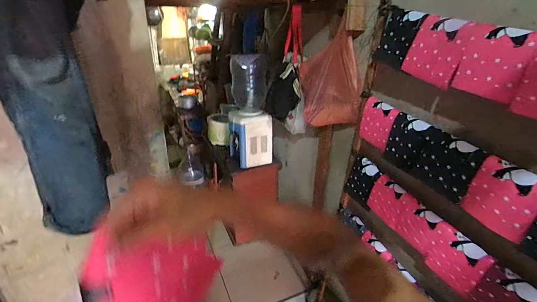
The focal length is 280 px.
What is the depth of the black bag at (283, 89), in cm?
165.8
